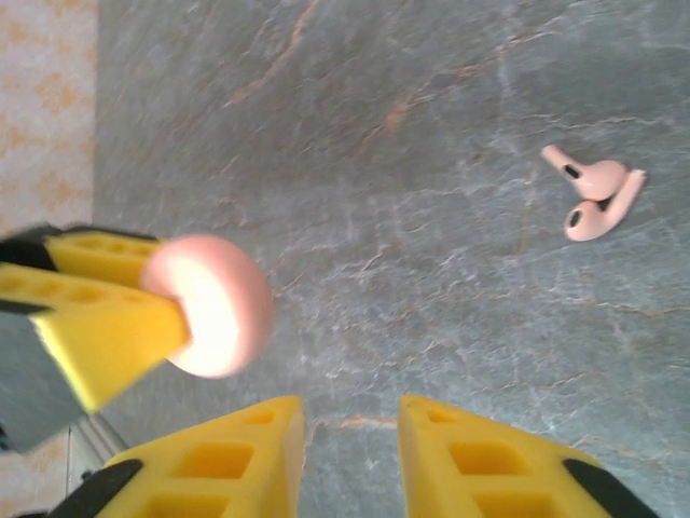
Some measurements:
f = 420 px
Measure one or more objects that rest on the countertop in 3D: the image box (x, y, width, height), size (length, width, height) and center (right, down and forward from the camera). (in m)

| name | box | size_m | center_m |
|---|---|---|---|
| white wireless earbud | [565, 169, 81, 73] | [0.032, 0.012, 0.016] | [0.097, -0.019, 0.153] |

